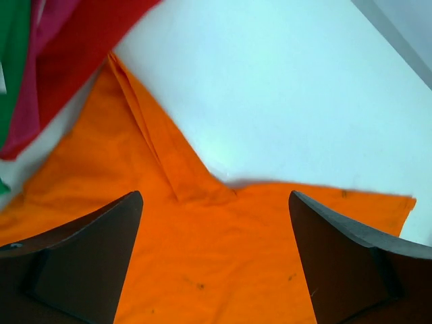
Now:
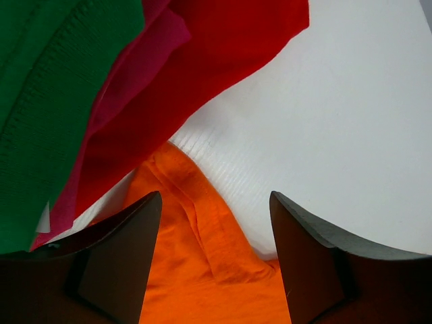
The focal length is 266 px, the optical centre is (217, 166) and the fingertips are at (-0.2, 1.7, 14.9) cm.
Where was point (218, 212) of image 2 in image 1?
[167, 129]
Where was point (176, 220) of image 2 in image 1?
[128, 128]
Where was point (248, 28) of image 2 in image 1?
out of view
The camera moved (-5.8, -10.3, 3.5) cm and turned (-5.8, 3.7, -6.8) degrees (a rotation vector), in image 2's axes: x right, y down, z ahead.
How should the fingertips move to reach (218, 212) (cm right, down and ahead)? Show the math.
Same point in image 1: (167, 129)
Lens distortion: small
With the camera's turn undone = (167, 129) rotated by (5.8, -3.7, 6.8) degrees = (154, 93)
Shift in y = 93 − 212 = -119 px
Pixels from centre = 93 − 166 = -73 px
Depth = (focal length × move down − pixels from centre × move ahead) ÷ shift = (266 × (-10.3) − (-73) × 3.5) ÷ (-119) = (-2739.8 − (-255.5)) ÷ (-119) = -2484.3 ÷ (-119) = 20.9 cm
Right of the camera = (x − centre x) × depth ÷ focal length = (218 − 217) × 20.9 ÷ 266 = 0.1 cm
Down from the camera = (y − centre y) × depth ÷ focal length = (212 − 166) × 20.9 ÷ 266 = 3.6 cm
Offset = (right, down, depth) − fingertips = (0.1, 3.6, 20.9) − (-0.2, 1.7, 14.9) = (0.3, 1.9, 6.0) cm
Is that point where the fingertips would close? no
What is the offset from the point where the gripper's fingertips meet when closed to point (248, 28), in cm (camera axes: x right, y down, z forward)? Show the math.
Same point in image 1: out of view, so can't triangulate
Depth ≈ 14.2 cm
Right of the camera = (x − centre x) × depth ÷ focal length = (248 − 217) × 14.2 ÷ 266 = 1.7 cm
Down from the camera = (y − centre y) × depth ÷ focal length = (28 − 166) × 14.2 ÷ 266 = -7.4 cm
Offset = (right, down, depth) − fingertips = (1.7, -7.4, 14.2) − (-0.2, 1.7, 14.9) = (1.9, -9.1, -0.7) cm
Is that point where the fingertips would close? no
